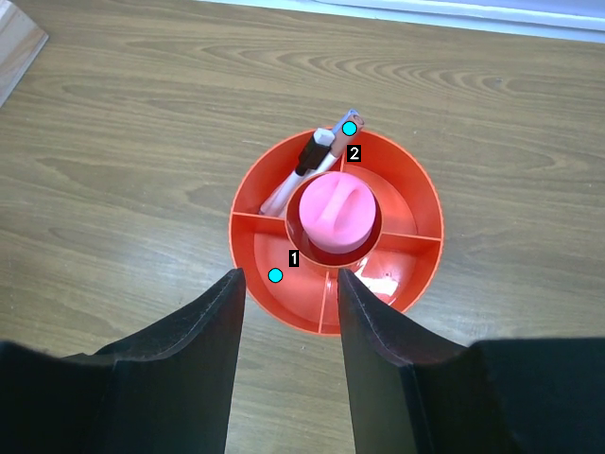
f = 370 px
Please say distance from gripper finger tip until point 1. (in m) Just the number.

0.171

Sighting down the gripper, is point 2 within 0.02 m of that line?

no

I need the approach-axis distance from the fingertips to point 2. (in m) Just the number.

0.127

